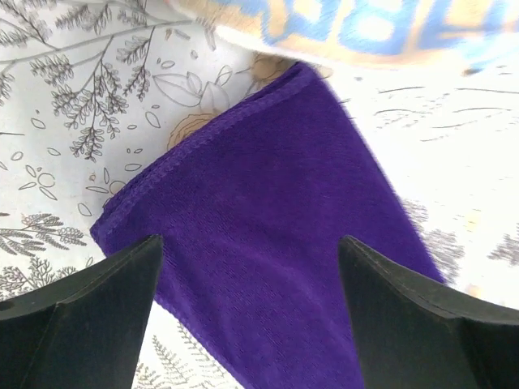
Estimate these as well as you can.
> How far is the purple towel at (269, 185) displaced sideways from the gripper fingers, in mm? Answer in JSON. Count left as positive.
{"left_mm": -11}
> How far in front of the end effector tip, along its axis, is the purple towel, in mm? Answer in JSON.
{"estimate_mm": 52}
